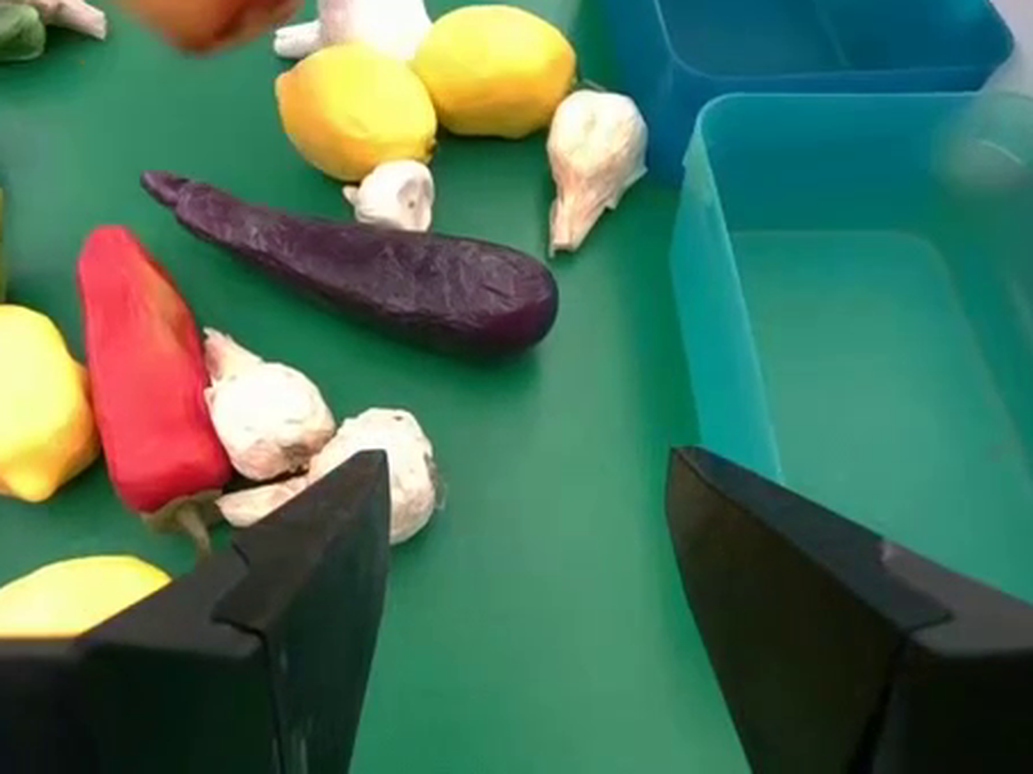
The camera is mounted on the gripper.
what's the real distance the dark purple eggplant @ x=459, y=291 to the translucent teal bin @ x=933, y=328
In mm, please.

184

What's the grasp width for the lemon @ x=356, y=111? In mm, please.

58

